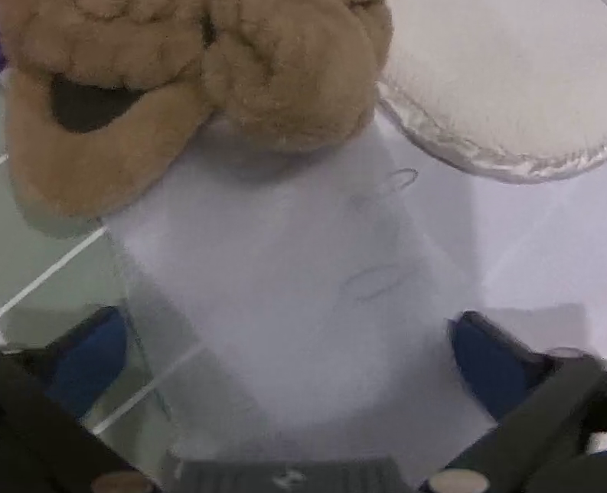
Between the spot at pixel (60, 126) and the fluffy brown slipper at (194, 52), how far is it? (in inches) About 1.9 inches.
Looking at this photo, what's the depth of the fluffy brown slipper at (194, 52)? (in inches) 6.0 inches, roughly.
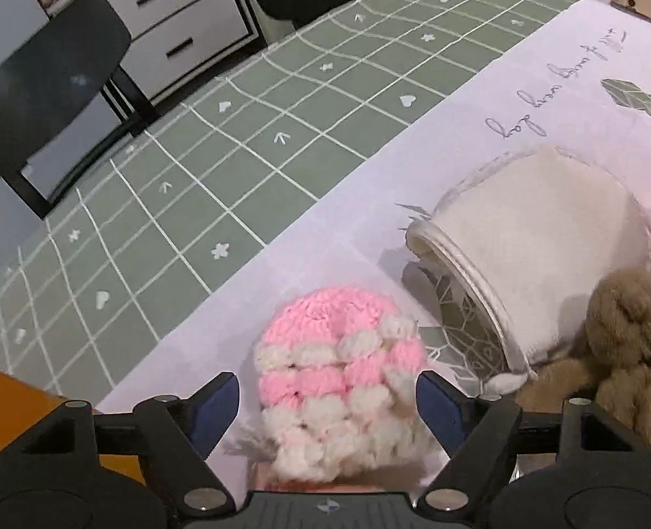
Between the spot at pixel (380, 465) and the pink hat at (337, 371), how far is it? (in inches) About 1.8 inches.
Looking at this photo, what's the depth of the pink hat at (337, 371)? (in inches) 7.0 inches, roughly.
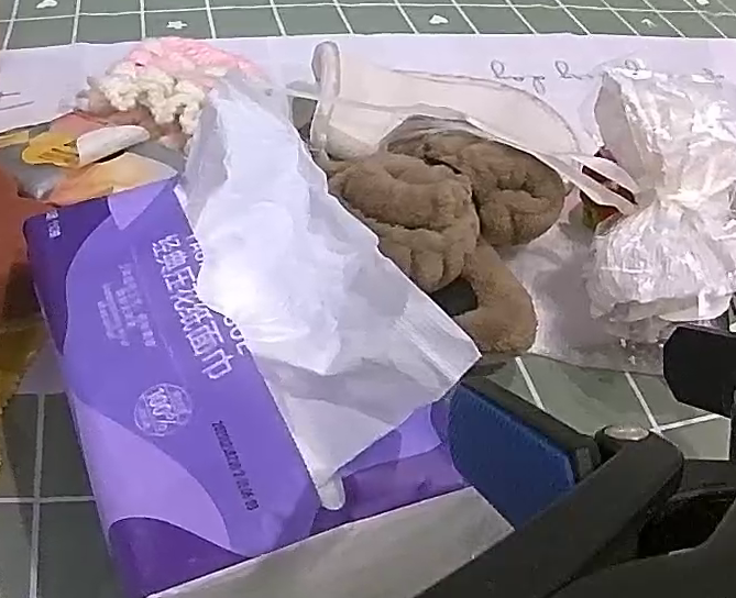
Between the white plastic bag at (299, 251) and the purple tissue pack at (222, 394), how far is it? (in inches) About 2.1 inches.
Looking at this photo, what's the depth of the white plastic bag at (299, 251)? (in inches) 9.8 inches, roughly.
